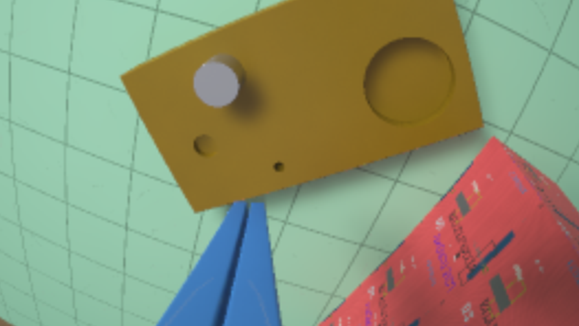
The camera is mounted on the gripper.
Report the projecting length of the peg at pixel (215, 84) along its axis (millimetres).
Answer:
12 millimeters.
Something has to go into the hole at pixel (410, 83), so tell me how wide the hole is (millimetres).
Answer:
34 millimeters.
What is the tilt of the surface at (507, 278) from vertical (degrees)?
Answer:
0°.
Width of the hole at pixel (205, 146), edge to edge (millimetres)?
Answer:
10 millimeters.
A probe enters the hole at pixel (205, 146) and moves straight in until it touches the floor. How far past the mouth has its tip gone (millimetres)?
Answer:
3 millimeters.
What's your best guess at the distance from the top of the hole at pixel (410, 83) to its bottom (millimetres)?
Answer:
6 millimeters.
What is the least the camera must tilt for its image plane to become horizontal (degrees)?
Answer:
29°.
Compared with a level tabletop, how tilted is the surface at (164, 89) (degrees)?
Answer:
0°.
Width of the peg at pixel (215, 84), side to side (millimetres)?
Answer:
16 millimeters.
